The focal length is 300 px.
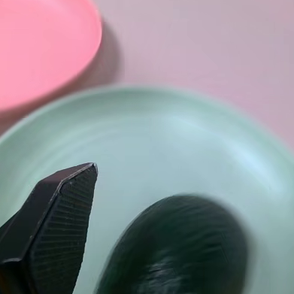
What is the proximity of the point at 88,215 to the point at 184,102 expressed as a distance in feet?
0.428

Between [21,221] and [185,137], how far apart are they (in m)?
0.146

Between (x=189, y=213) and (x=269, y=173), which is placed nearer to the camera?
(x=189, y=213)

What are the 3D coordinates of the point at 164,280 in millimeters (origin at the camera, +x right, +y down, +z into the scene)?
(6, 45, 98)

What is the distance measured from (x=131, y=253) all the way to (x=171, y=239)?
0.63 inches

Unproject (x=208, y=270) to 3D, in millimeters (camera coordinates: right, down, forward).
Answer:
(22, 44, 104)

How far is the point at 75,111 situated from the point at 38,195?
0.113 metres

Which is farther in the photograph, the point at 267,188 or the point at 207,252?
the point at 267,188

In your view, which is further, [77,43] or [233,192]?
[77,43]

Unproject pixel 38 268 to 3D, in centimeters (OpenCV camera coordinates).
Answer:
(-2.2, 2.5, 6.2)

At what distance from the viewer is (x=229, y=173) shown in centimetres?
18.9

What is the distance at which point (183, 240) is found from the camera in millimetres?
108

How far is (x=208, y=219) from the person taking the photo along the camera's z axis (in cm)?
11.6

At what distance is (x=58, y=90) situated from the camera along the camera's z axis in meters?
0.194

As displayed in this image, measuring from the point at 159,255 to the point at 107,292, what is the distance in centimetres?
2.3

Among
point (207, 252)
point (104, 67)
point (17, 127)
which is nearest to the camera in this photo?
point (207, 252)

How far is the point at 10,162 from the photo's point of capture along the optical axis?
0.152 meters

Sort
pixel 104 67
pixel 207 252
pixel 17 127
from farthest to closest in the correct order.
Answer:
1. pixel 104 67
2. pixel 17 127
3. pixel 207 252

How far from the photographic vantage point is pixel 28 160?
0.162m

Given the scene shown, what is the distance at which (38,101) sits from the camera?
0.604 feet

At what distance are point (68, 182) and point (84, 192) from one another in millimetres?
14

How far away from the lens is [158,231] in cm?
11.1

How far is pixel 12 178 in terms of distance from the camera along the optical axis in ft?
0.502
